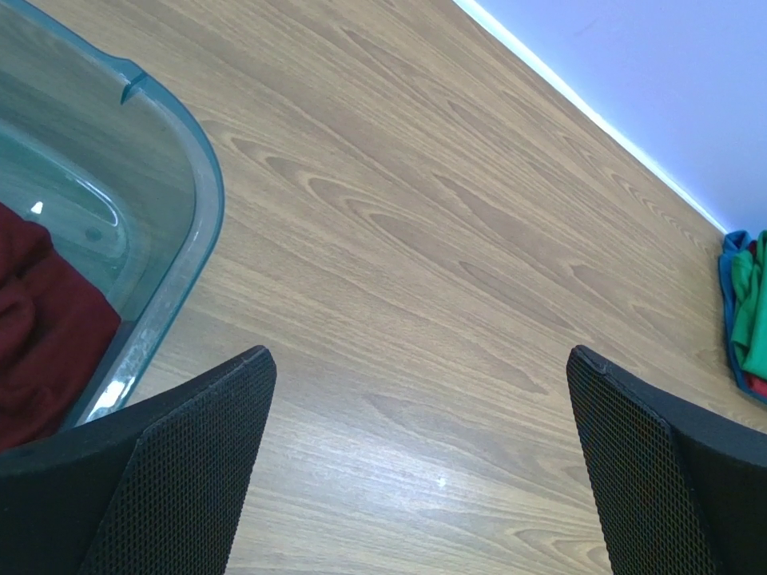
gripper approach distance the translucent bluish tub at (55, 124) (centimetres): 18.8
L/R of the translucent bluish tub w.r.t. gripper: left
